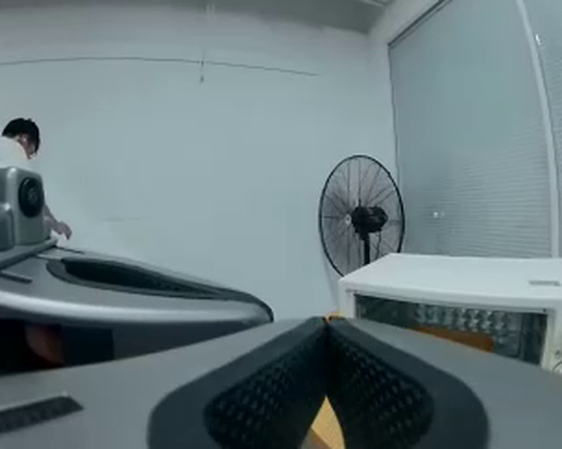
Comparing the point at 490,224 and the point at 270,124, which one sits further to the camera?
the point at 270,124

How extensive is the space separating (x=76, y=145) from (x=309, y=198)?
62.99 inches

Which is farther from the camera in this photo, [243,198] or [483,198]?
[243,198]

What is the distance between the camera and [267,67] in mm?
1806

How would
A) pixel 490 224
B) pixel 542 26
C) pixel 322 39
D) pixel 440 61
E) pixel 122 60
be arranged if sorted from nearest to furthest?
pixel 542 26 → pixel 490 224 → pixel 440 61 → pixel 122 60 → pixel 322 39

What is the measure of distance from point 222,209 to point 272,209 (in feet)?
1.081

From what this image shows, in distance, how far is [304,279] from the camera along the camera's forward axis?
6.489 ft

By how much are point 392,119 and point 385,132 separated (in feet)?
0.357

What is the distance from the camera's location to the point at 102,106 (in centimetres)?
161.8

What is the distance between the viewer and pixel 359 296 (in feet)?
1.615

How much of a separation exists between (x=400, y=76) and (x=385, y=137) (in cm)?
45.0

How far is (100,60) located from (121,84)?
0.818 ft

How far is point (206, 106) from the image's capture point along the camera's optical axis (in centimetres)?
175.3

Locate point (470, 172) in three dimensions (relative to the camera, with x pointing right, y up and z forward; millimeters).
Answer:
(933, 240, 1162)

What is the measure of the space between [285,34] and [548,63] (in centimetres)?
173.9

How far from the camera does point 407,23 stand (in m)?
1.426

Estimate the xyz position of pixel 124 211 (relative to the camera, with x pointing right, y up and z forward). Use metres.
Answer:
(-0.997, 0.063, 1.718)

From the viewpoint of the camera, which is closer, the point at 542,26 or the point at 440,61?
the point at 542,26

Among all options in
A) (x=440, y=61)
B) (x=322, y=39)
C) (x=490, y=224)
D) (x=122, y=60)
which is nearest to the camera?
(x=490, y=224)

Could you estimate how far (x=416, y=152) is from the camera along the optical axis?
155.7cm

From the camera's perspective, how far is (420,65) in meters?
1.407

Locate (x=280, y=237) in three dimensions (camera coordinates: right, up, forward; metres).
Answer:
(-0.008, -0.089, 1.923)

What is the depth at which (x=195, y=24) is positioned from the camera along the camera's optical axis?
1672 mm
